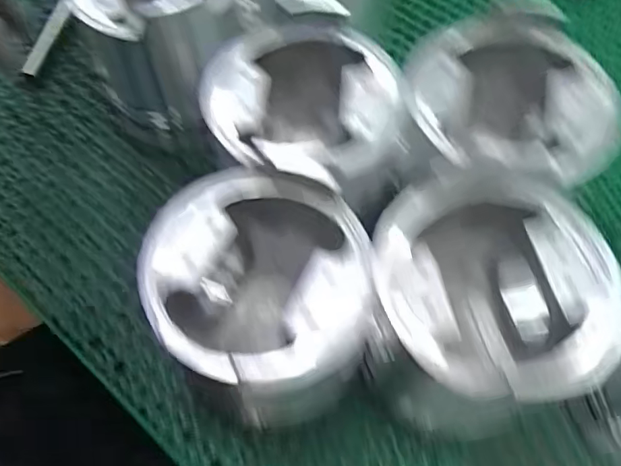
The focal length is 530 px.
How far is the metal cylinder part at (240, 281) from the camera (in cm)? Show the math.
Edge pixels: (255, 169), (255, 428)
True span ≈ 13.0 cm
Span in the image = 428 - 169 = 259 px
Distance from the camera = focal length × true span / span in the image = 530 × 13.0 / 259 = 26.6 cm
